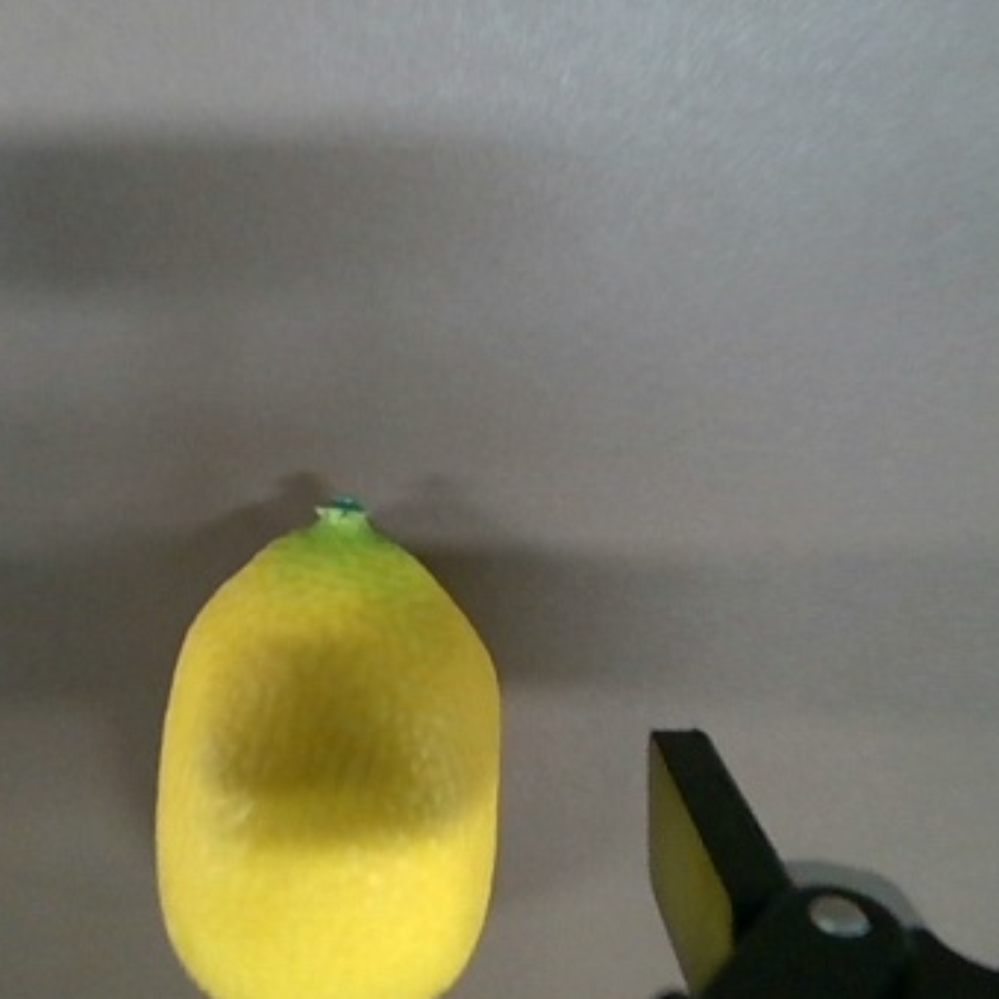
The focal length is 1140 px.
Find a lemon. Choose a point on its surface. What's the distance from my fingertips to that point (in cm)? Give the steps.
Where the fingertips would meet: pixel (317, 750), depth ~ 16.4 cm
Lemon: pixel (330, 765), depth ~ 17.7 cm
Ahead = object depth - fingertip depth = 17.7 - 16.4 = 1.3 cm
Right of the fingertips ~ 0.1 cm
Down from the fingertips ~ 0.7 cm
Total distance = sqrt(ahead**2 + right**2 + down**2) = sqrt(1.3**2 + 0.1**2 + 0.7**2) = 1.5 cm
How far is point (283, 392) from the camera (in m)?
0.219
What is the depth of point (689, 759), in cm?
13.8
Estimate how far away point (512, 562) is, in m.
0.224
